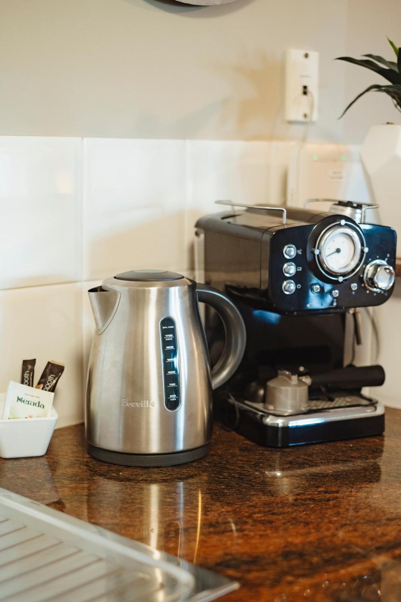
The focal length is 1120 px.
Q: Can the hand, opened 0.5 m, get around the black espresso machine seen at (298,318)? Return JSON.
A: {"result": true}
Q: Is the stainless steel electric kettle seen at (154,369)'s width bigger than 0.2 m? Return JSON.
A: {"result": true}
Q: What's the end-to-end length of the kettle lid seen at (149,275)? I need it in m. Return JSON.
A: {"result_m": 0.09}
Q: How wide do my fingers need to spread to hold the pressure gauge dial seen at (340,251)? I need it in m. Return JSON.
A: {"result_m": 0.07}
